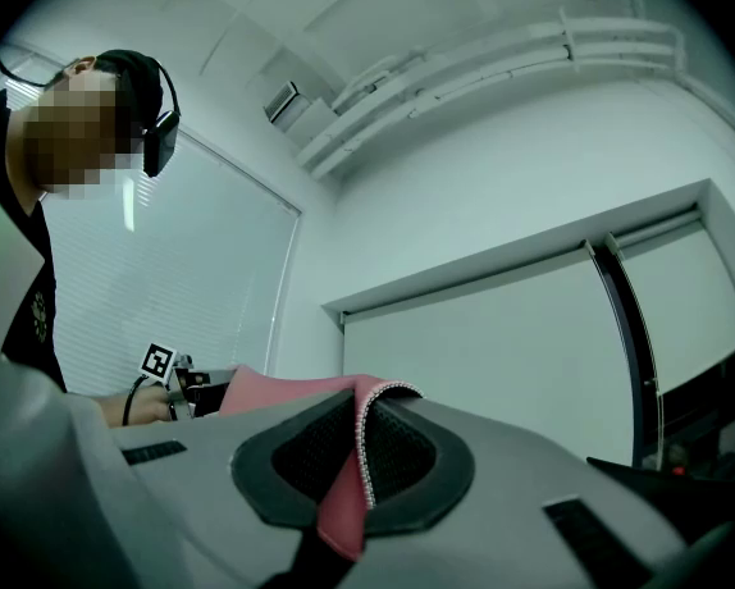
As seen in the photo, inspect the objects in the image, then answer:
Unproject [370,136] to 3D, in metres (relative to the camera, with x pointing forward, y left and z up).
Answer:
(1.107, -0.030, 1.081)

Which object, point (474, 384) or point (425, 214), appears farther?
point (425, 214)

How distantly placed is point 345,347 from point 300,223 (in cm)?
83.9

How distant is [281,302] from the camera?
3.053 ft

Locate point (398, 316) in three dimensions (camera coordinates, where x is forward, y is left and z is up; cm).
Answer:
(97.3, -16.0, -11.4)

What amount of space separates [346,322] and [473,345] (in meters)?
0.724

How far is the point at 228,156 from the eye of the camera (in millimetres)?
797

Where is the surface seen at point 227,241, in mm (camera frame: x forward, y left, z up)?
(777, 664, 254)

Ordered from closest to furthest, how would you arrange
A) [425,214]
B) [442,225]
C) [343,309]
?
[442,225] → [425,214] → [343,309]

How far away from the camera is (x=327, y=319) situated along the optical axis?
3.799 feet

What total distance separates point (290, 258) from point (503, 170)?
3.940ft

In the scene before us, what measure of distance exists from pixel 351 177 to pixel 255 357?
1625 mm

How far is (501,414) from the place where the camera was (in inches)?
22.04

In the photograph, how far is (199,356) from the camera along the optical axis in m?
0.575

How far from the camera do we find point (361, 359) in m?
1.014

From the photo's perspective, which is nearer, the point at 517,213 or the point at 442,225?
the point at 517,213

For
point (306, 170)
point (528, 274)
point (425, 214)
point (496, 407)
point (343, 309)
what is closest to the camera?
point (496, 407)

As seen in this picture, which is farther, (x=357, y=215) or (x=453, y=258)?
(x=357, y=215)

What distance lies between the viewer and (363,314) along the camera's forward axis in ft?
3.684

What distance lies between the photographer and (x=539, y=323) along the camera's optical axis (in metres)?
0.587

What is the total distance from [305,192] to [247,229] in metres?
0.600

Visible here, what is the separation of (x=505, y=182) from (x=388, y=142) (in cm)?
120.9

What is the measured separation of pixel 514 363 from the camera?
23.63 inches
